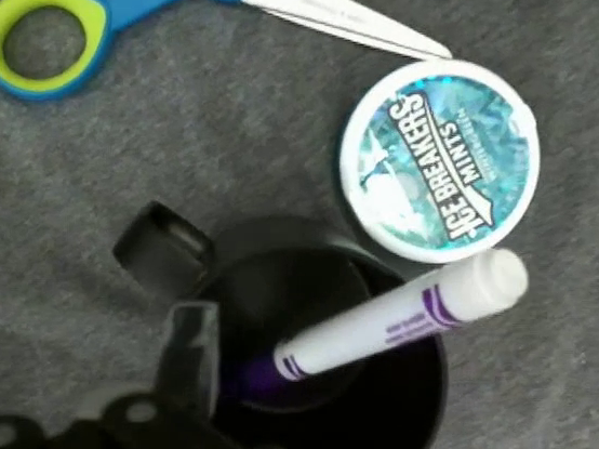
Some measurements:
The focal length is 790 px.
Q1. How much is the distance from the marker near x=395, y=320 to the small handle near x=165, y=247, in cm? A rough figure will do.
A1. About 7 centimeters apart.

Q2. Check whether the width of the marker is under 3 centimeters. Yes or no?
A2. yes

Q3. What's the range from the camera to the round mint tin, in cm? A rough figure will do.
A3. Estimated at 31 centimeters.

